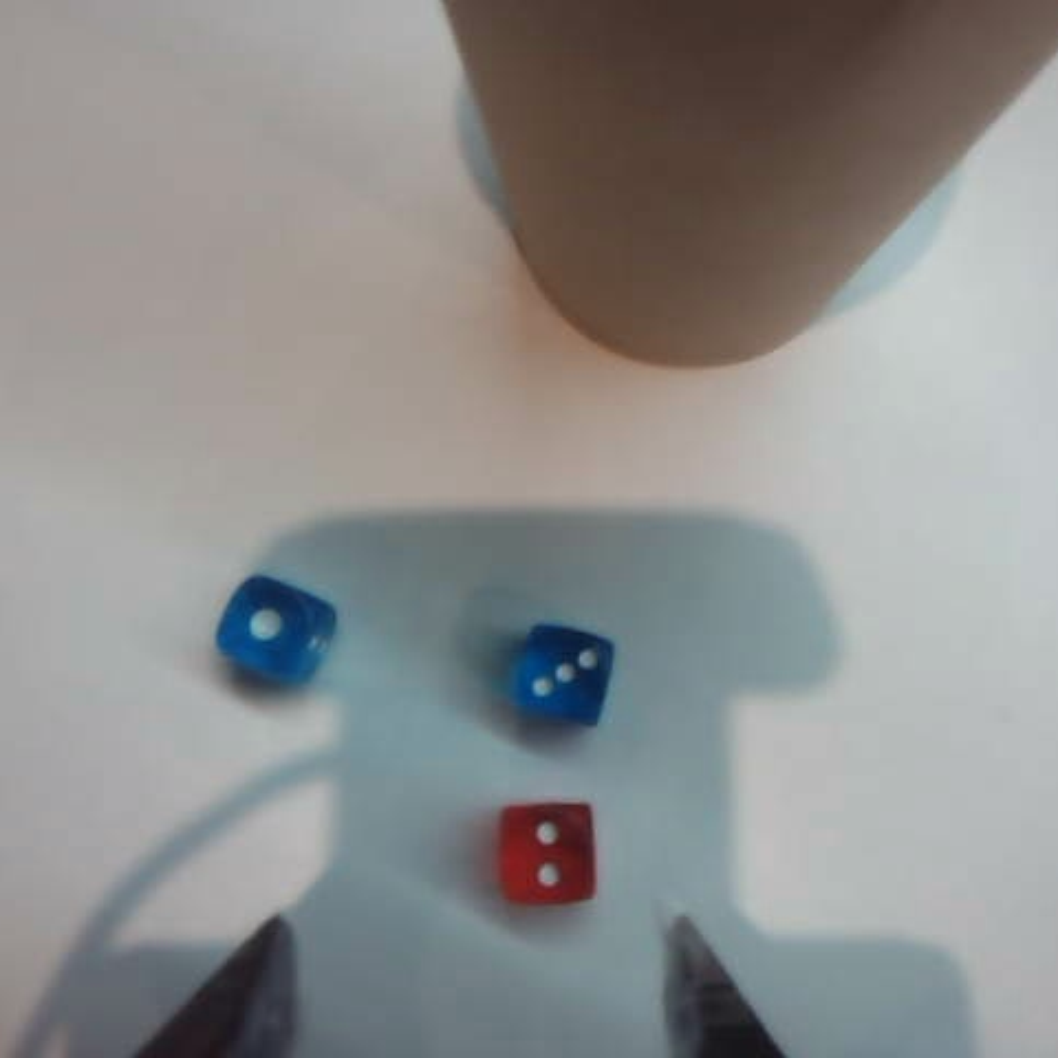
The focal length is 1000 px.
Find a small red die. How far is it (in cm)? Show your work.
Pixel: (545, 838)
Edge pixels: (546, 803), (546, 902)
Span in pixels = 902 - 803 = 99 px
True span ≈ 1.2 cm
Depth = focal length × true span / span in pixels = 1000 × 1.2 / 99 = 12.1 cm
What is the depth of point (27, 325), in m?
0.15
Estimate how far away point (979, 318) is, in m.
0.16
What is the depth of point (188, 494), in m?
0.15
